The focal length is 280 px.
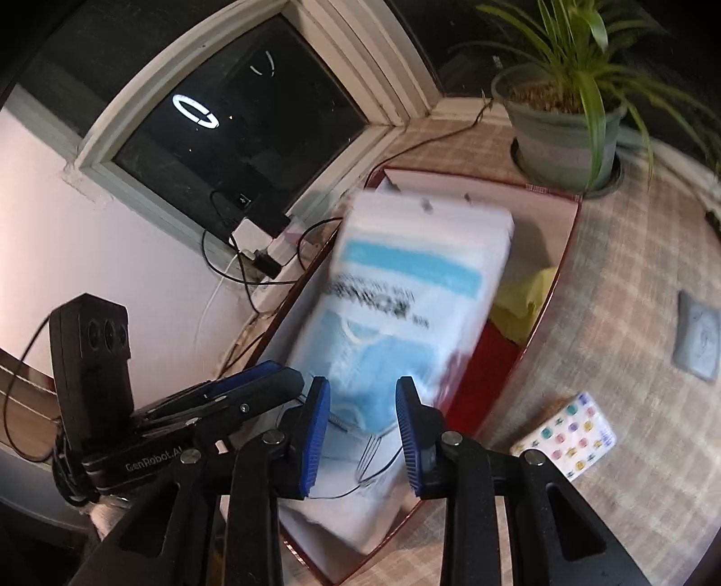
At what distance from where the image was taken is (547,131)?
172 mm

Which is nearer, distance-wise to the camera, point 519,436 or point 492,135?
point 519,436

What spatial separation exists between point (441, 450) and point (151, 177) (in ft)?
1.485

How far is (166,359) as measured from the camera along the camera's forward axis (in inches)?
14.15

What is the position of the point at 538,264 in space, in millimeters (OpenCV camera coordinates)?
(171, -47, 227)

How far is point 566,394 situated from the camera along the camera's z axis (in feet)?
0.575

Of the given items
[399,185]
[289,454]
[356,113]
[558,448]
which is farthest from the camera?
[356,113]

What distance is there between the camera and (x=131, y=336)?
305mm

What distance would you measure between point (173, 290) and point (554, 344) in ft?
1.495

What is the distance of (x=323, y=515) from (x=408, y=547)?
4.42 inches

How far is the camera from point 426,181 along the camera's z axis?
0.228m

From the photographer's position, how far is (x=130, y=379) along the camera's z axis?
1.063 feet

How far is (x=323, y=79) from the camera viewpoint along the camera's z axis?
0.361m

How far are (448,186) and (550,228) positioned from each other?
0.309 feet

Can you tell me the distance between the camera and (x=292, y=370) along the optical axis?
153 millimetres

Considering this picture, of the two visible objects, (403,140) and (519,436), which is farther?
(403,140)

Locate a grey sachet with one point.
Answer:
(696,341)

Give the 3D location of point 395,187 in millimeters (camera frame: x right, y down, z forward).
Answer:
(35, -129, 263)

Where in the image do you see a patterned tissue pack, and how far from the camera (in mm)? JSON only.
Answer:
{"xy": [568, 433], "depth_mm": 142}
